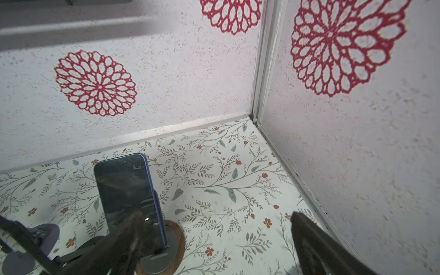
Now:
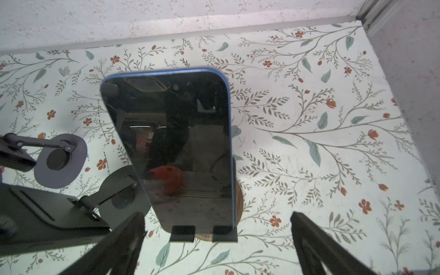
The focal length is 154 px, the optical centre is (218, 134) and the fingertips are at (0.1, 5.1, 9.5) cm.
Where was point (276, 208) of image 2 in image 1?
[209, 241]
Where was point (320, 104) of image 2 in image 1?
[232, 164]
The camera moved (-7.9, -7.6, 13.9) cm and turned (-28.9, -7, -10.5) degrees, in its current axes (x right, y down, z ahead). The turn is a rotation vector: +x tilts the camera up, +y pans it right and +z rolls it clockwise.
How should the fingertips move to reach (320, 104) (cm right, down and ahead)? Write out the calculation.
Match in image 1: (232, 164)
Lens distortion: small
With the camera's turn undone = (232, 164) rotated by (28.9, 7, 10.5) degrees = (254, 89)
Disparity in x = 254 - 320 = -66 px
Pixels from centre = 254 - 218 = 36 px
Depth = (focal length * move right - pixels from centre * move ahead) / disparity = (154 * (-7.9) - 36 * 13.9) / (-66) = (-1216.6 - 500.4) / (-66) = -1717 / (-66) = 26.0 cm
Right of the camera: about 17.2 cm
Down from the camera: about -4.7 cm
From the fingertips = (right, down, depth) - fingertips = (17.2, -4.7, 26.0) - (0.1, 5.1, 9.5) = (17.1, -9.8, 16.5) cm
Is that point where the fingertips would close? no
